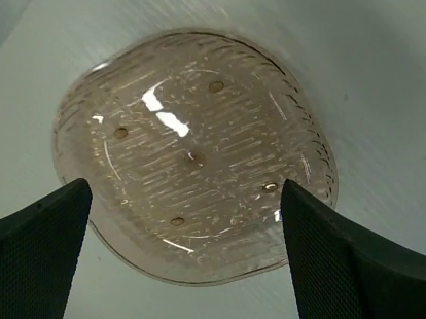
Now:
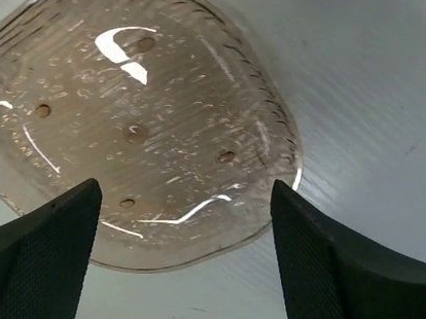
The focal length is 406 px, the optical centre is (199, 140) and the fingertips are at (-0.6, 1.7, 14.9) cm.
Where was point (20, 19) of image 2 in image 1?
[120, 58]
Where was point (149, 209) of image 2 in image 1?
[196, 228]
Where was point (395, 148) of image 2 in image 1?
[417, 193]
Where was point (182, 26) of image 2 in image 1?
[249, 74]
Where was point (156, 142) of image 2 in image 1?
[211, 169]
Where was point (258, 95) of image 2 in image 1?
[306, 135]
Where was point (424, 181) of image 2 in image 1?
out of view
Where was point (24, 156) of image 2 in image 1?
[96, 171]
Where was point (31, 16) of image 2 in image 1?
[129, 57]
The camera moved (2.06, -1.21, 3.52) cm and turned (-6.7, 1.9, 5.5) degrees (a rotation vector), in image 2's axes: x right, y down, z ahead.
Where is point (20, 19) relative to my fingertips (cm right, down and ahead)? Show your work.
Same point in image 1: (120, 58)
Lens distortion: small
With the camera's turn undone = (120, 58) rotated by (6.7, -1.9, -5.5) degrees = (93, 15)
Shift in x = 93 - 20 = 73 px
Pixels from centre = 93 - 199 = -106 px
Depth = (focal length * move right - pixels from centre * move ahead) / shift = (406 * 2.06 - (-106) * 3.52) / 73 = (836.36 - (-373.12)) / 73 = 1209.48 / 73 = 16.6 cm
Right of the camera = (x - centre x) * depth / focal length = (20 - 199) * 16.6 / 406 = -7.3 cm
Down from the camera = (y - centre y) * depth / focal length = (19 - 140) * 16.6 / 406 = -4.9 cm
Offset = (right, down, depth) - fingertips = (-7.3, -4.9, 16.6) - (-0.6, 1.7, 14.9) = (-6.7, -6.6, 1.7) cm
Between the fingers? no
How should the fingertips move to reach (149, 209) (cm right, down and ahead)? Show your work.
Same point in image 1: (196, 228)
Lens distortion: small
With the camera's turn undone = (196, 228) rotated by (6.7, -1.9, -5.5) degrees = (189, 180)
Shift in x = 189 - 149 = 40 px
Pixels from centre = 189 - 199 = -10 px
Depth = (focal length * move right - pixels from centre * move ahead) / shift = (406 * 2.06 - (-10) * 3.52) / 40 = (836.36 - (-35.2)) / 40 = 871.56 / 40 = 21.8 cm
Right of the camera = (x - centre x) * depth / focal length = (149 - 199) * 21.8 / 406 = -2.7 cm
Down from the camera = (y - centre y) * depth / focal length = (209 - 140) * 21.8 / 406 = 3.7 cm
Offset = (right, down, depth) - fingertips = (-2.7, 3.7, 21.8) - (-0.6, 1.7, 14.9) = (-2.1, 2.0, 6.9) cm
Between the fingers? no
